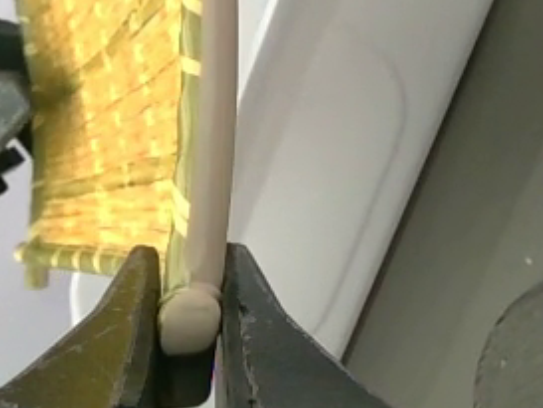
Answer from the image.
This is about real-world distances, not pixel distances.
Input: how far is it the spot at pixel (112, 373) to the spot at pixel (355, 405)
Output: 27 millimeters
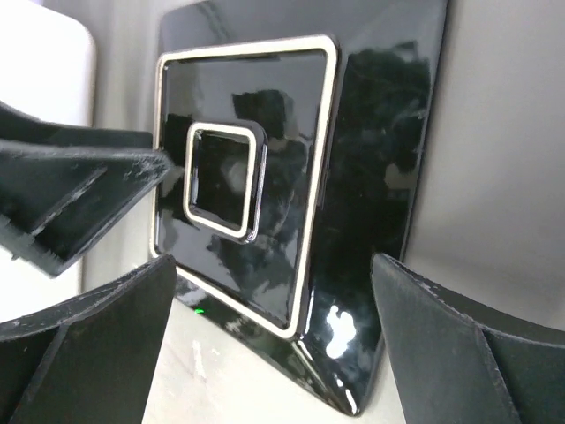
Input: how far is it the spot at pixel (282, 26) to the spot at pixel (109, 224)
Output: 143 millimeters
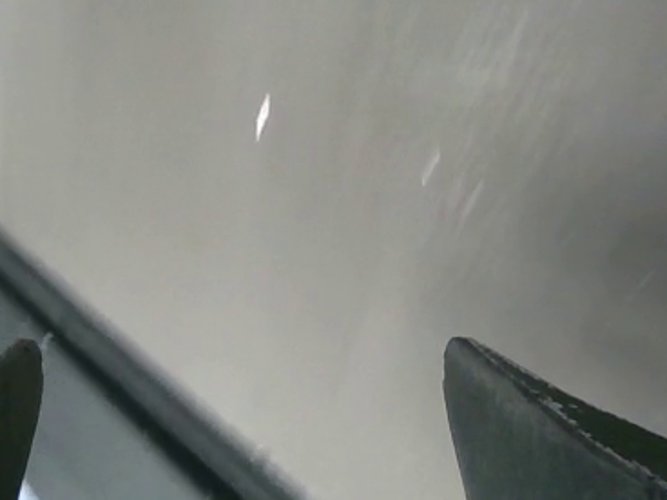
Input: how far is it the spot at pixel (535, 57) to the spot at pixel (87, 174)
Output: 206 millimeters
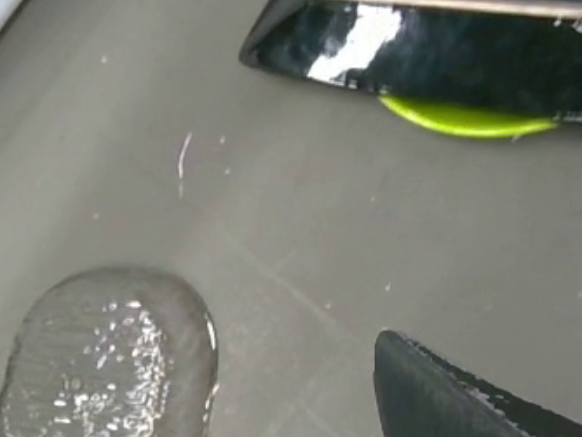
Input: how far is it the spot at pixel (305, 396) to the spot at pixel (225, 44)
Output: 221 millimeters
